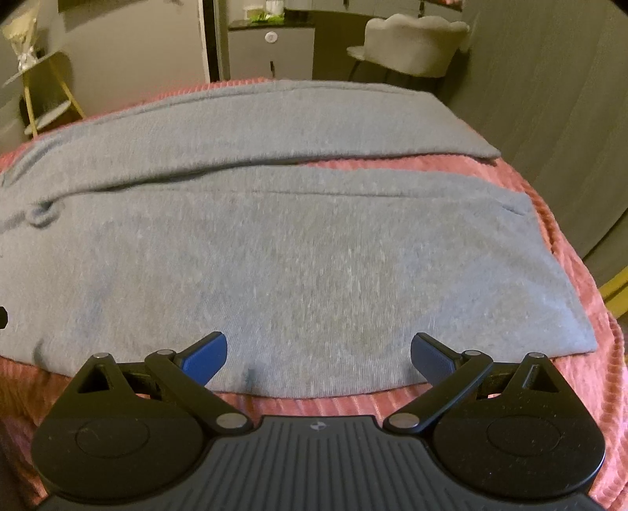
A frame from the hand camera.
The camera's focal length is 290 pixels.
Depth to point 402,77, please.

About 123.4 cm.

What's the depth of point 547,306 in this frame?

About 22.4 cm.

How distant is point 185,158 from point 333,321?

About 22.6 cm.

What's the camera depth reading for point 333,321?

About 19.5 cm.

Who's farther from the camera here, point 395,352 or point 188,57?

Point 188,57.

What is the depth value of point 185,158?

About 27.2 cm.

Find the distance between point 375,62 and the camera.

About 106.3 cm.

